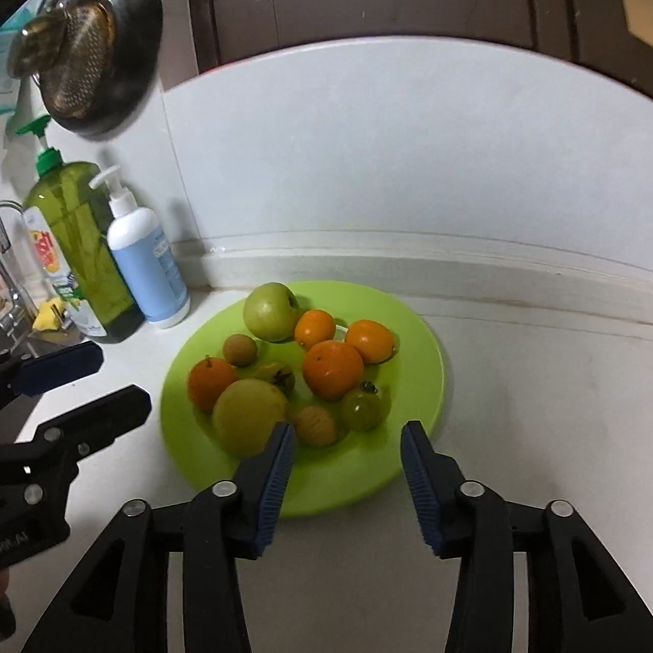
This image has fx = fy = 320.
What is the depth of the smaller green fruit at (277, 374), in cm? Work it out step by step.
True size ≈ 2.7 cm
Edges: (261, 365), (294, 384)
Size in the image = √((294 - 261)² + (384 - 365)²) = 38 px
Distance from the camera = focal length · true size / size in the image = 320 · 2.7 / 38 = 22.7 cm
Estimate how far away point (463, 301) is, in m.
0.300
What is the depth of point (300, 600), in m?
0.131
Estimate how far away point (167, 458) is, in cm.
20.1
